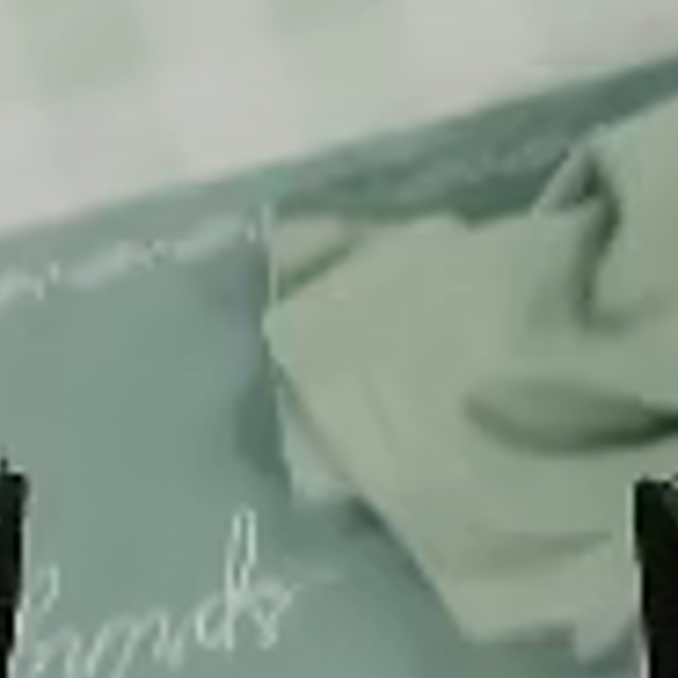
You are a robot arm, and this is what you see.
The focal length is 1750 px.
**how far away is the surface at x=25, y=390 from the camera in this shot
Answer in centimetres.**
55.0 cm, roughly.

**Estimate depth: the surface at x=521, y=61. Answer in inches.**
Depth: 21.1 in.

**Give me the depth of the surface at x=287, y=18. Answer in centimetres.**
The surface at x=287, y=18 sits about 54.6 cm away.

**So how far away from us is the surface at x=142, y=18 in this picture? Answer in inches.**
21.7 in, roughly.

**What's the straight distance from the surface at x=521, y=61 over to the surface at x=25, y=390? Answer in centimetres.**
18.5 cm or so.

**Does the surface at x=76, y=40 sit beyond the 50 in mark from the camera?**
no

